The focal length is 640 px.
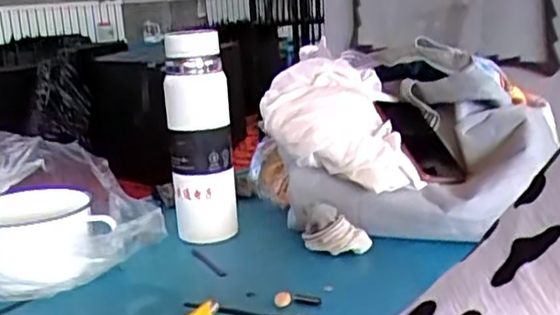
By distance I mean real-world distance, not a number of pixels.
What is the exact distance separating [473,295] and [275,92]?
0.727 meters

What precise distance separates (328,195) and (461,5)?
1.153 feet

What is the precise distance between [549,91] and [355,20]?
1.150ft

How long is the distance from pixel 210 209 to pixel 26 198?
24.0 centimetres

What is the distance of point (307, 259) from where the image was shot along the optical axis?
0.797 m

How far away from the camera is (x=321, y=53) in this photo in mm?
1023

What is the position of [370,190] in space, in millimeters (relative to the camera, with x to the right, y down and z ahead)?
(116, 42, 823)

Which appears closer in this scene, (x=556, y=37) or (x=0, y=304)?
(x=0, y=304)

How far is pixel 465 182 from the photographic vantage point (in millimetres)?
860

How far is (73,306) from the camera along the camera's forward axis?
2.357ft

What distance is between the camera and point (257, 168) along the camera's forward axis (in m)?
1.045

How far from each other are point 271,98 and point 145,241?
26.4 centimetres

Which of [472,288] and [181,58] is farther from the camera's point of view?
[181,58]

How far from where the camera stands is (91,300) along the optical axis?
0.730 metres

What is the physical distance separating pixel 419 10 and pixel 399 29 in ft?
0.145

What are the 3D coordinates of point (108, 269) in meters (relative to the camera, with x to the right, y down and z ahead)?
(-0.209, 0.136, 0.773)

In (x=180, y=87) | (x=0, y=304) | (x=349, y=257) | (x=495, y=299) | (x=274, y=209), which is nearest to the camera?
(x=495, y=299)

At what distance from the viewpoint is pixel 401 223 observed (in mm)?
827

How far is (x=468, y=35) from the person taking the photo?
0.944m

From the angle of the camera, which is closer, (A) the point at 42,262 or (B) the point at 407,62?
(A) the point at 42,262

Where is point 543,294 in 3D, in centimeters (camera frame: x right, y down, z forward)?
(7.2, 3.7, 17.6)

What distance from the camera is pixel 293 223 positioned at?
90.0 centimetres

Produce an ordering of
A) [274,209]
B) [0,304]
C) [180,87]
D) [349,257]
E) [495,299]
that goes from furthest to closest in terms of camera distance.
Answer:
[274,209] > [180,87] > [349,257] > [0,304] > [495,299]
